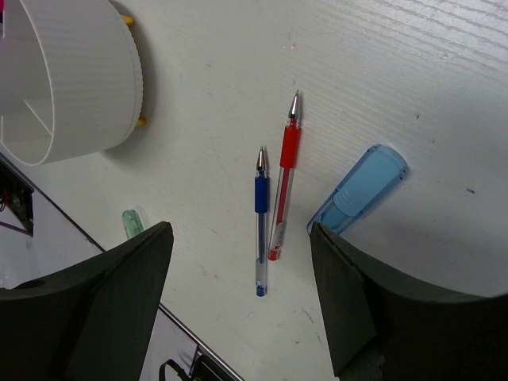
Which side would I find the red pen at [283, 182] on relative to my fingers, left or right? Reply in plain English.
In this image, the red pen at [283, 182] sits on the gripper's right.
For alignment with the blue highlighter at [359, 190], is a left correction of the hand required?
no
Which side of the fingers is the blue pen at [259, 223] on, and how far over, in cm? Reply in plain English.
To line the gripper up with the blue pen at [259, 223], it needs to move 1.1 cm to the right.
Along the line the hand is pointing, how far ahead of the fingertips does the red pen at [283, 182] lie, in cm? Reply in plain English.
The fingertips would draw even with the red pen at [283, 182] after a forward move of 7.6 cm.
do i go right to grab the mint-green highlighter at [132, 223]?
no
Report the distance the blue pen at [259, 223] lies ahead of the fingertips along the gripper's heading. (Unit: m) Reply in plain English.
Projected onto the approach axis, the distance from the fingertips to the blue pen at [259, 223] comes to 0.066 m.
